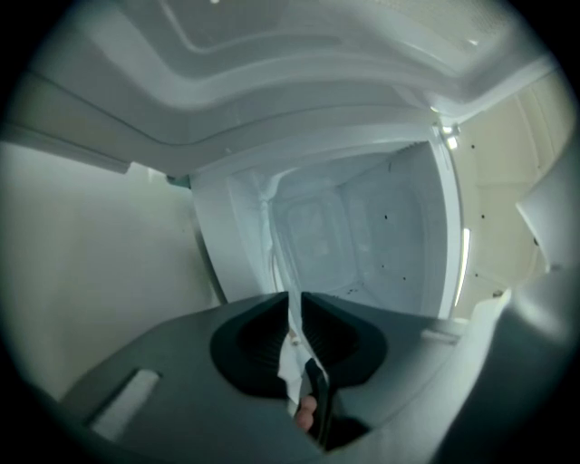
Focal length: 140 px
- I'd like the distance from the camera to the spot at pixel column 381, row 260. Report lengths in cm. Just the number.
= 25.8
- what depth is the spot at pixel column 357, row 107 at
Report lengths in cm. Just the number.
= 5.1
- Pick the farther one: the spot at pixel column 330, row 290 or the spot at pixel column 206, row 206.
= spot at pixel column 330, row 290
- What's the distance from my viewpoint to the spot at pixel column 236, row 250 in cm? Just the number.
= 8.8
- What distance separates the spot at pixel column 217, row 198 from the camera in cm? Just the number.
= 8.5
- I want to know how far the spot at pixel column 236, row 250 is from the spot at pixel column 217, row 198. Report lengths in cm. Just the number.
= 3.7
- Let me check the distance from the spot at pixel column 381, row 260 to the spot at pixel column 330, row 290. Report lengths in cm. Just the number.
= 17.6
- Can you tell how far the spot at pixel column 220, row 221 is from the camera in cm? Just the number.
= 8.6
